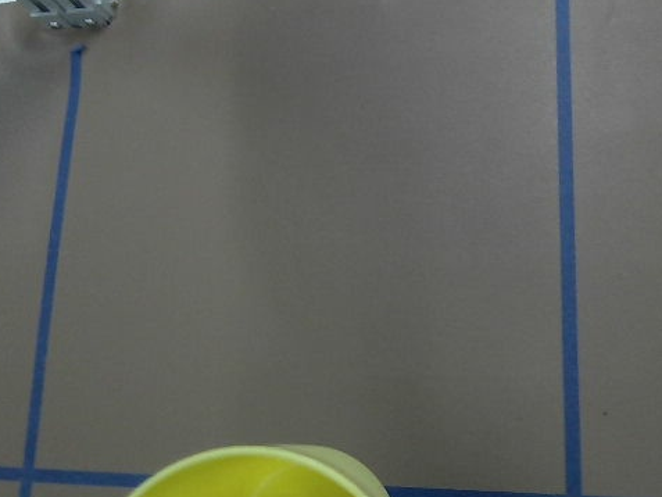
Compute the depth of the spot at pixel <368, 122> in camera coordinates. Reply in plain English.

The distance between the lens and the spot at pixel <368, 122> is 492 mm.

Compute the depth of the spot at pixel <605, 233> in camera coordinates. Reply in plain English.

The distance between the lens and the spot at pixel <605, 233> is 437 mm.

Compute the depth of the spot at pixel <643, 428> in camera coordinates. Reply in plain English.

The distance between the lens and the spot at pixel <643, 428> is 407 mm.

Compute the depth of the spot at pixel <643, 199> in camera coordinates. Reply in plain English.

The distance between the lens and the spot at pixel <643, 199> is 437 mm.

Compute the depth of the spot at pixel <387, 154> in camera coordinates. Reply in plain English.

The distance between the lens and the spot at pixel <387, 154> is 483 mm.

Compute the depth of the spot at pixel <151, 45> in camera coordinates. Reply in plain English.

The distance between the lens and the spot at pixel <151, 45> is 547 mm.

